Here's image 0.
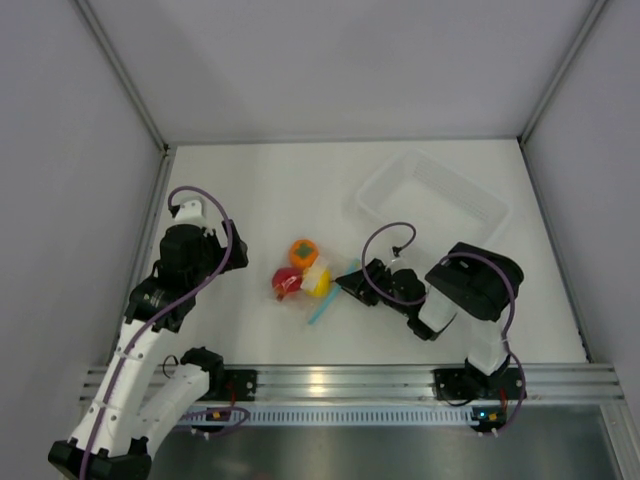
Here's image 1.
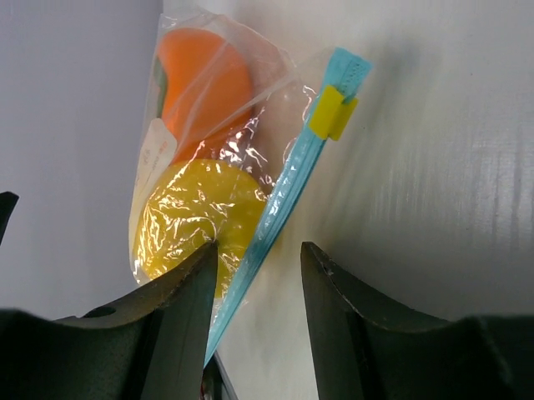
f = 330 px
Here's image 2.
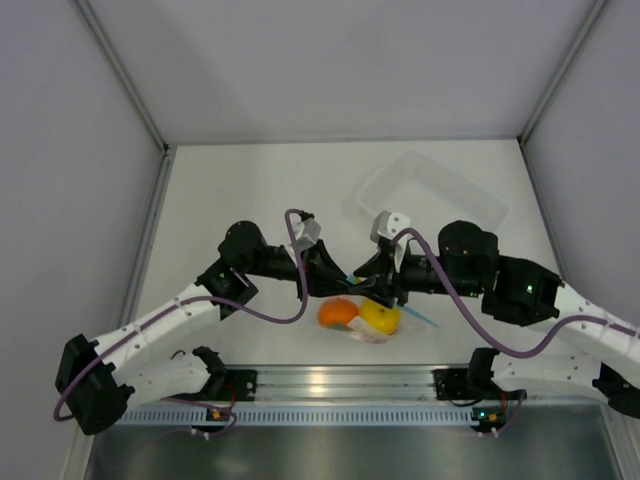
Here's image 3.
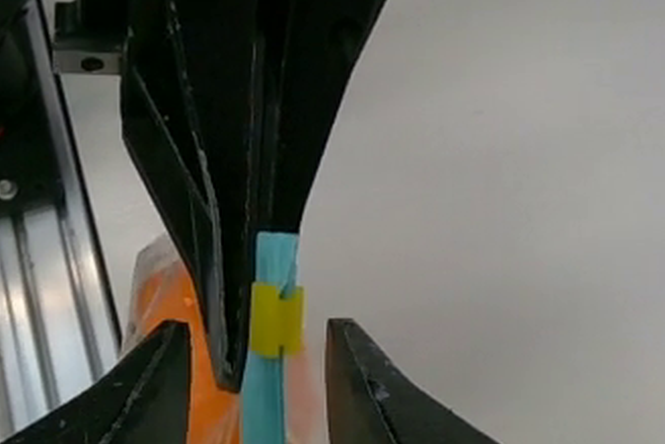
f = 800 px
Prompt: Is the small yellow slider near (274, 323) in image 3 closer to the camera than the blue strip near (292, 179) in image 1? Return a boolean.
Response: False

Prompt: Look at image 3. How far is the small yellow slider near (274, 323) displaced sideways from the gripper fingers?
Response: Right 0.4 cm

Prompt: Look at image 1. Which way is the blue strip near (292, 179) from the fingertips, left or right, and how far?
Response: Right 1.3 cm

